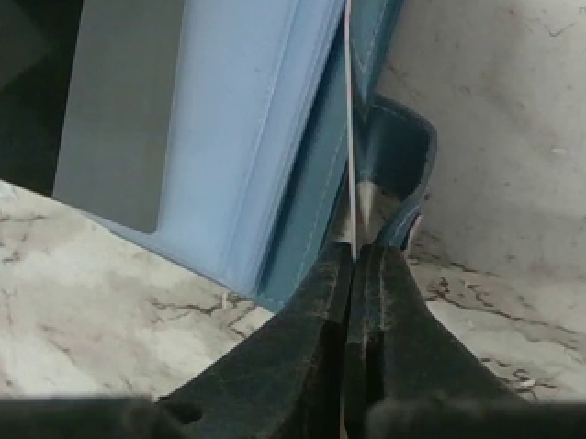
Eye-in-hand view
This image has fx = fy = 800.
Question: What distance separates the point at [528, 204] from the point at [206, 386]?
a. 5.3 cm
b. 11.5 cm
Answer: b. 11.5 cm

Question: Which is farther from the spot the photo was taken from, the point at [98, 364] or the point at [528, 204]?
a. the point at [98, 364]
b. the point at [528, 204]
Answer: a. the point at [98, 364]

Question: Tell me: the point at [15, 63] or the point at [259, 46], which is nearer the camera?
a. the point at [259, 46]
b. the point at [15, 63]
Answer: a. the point at [259, 46]

Question: Calculate the distance from the point at [259, 46] to the point at [322, 368].
a. 14.8 cm
b. 10.5 cm
c. 7.5 cm
Answer: b. 10.5 cm

Question: Please tell me the depth of the point at [322, 368] as seen from the camera.
a. 5.2 cm
b. 15.8 cm
c. 9.0 cm
d. 3.0 cm
Answer: c. 9.0 cm

Question: Does the camera see the point at [522, 360] at a greater distance than the point at [206, 386]?
a. Yes
b. No
Answer: a. Yes

